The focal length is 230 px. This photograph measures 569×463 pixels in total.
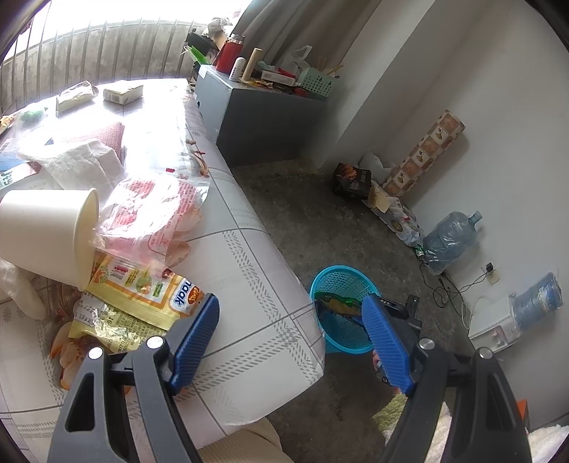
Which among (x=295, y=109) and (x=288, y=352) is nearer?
(x=288, y=352)

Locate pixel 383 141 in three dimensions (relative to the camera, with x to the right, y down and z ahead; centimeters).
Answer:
(69.2, -63.7, 139.2)

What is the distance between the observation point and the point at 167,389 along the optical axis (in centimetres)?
5.4

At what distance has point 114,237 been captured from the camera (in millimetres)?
130

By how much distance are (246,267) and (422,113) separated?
5.337 ft

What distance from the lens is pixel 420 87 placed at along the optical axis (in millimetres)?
1022

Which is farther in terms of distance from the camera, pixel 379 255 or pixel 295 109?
pixel 379 255

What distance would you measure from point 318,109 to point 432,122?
83.5 centimetres

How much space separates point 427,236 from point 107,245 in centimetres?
155.2

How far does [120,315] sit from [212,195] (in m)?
0.15

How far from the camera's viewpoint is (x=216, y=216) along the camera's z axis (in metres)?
0.21

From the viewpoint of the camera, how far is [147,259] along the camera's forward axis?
0.14m

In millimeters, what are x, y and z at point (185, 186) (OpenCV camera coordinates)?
(-97, -44, 203)

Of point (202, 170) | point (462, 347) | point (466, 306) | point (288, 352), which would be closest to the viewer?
point (288, 352)

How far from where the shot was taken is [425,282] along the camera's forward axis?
3.649 feet

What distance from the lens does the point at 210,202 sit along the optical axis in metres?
0.22

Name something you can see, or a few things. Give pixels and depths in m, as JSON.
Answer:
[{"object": "table", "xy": [251, 287], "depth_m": 0.184}]

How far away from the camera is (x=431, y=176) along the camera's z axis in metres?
1.27
